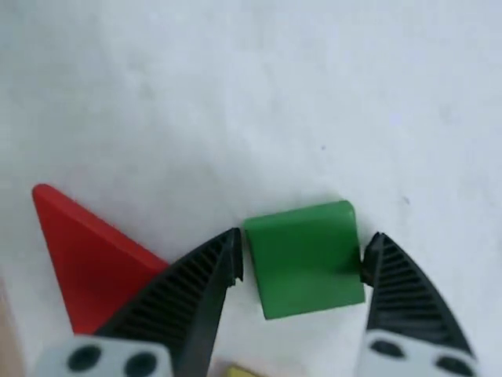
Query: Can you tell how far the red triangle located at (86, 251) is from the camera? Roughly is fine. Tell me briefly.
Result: The estimated depth of the red triangle located at (86, 251) from the camera is 5 in.
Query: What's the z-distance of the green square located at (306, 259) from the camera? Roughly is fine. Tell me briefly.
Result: Along the camera's viewing axis, the green square located at (306, 259) is 5 in out.
